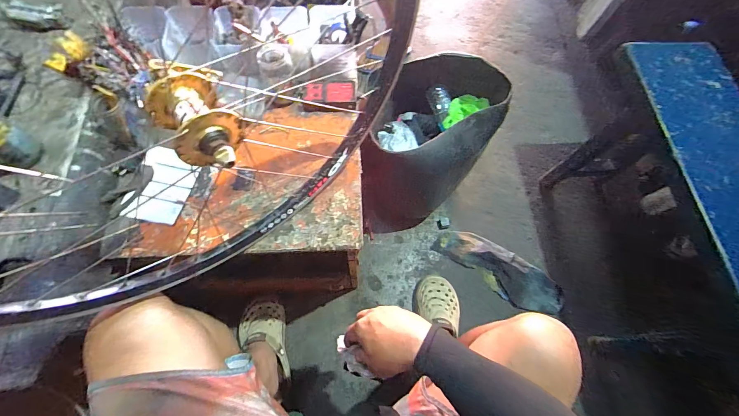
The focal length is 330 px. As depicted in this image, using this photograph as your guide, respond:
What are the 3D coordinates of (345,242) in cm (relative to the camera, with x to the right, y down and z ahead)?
(-4.1, 5.9, 56.9)

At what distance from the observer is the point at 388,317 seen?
0.477 meters

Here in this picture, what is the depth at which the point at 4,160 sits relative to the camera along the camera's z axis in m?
0.482

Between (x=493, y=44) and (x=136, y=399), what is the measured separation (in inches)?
63.89

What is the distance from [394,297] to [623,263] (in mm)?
710

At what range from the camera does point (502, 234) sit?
112.1cm

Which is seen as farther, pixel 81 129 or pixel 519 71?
pixel 519 71

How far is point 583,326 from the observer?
1216mm

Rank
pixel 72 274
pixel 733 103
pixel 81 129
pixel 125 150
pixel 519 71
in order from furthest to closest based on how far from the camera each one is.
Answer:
pixel 519 71 > pixel 733 103 > pixel 125 150 > pixel 81 129 > pixel 72 274

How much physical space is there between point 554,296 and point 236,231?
939mm

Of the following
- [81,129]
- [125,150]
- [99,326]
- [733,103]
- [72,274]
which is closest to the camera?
[99,326]

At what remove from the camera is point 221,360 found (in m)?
0.549

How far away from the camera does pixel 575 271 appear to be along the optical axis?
47.16 inches

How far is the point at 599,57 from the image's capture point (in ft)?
4.064

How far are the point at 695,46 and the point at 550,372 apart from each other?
0.901 meters

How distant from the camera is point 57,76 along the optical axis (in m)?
0.603

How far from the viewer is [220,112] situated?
0.295 m

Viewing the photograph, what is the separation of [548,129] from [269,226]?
116.4 centimetres

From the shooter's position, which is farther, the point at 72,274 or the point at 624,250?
the point at 624,250

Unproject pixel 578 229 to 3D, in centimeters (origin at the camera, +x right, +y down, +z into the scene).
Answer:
(72.3, 7.5, 114.1)

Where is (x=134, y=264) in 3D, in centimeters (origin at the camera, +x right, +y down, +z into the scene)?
(-30.8, 7.4, 43.2)

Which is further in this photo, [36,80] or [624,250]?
[624,250]

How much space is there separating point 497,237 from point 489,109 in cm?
50.2
